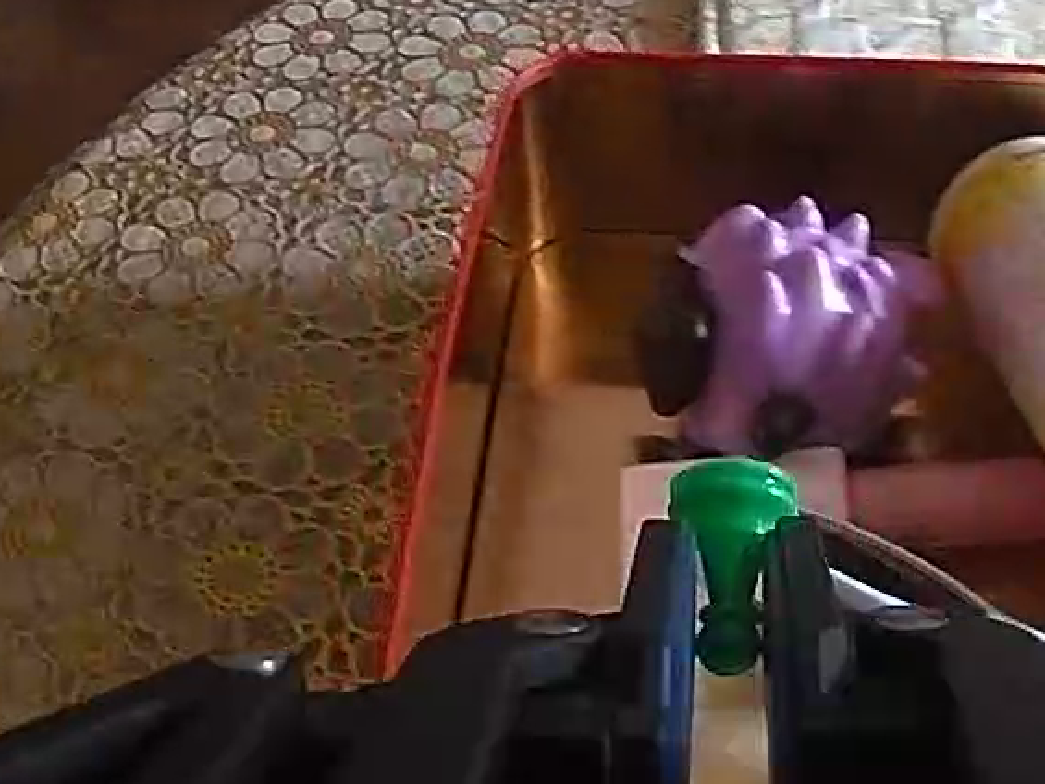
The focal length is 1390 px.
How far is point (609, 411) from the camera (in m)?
0.298
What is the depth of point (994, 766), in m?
0.082
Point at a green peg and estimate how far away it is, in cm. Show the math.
Position in the image: (727, 535)
Edge pixels: (734, 457), (734, 675)
Apparent size = 675 - 457 = 218 px
Actual size ≈ 2.4 cm
Depth = focal length * actual size / apparent size = 1390 * 2.4 / 218 = 15.3 cm
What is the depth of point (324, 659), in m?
0.256
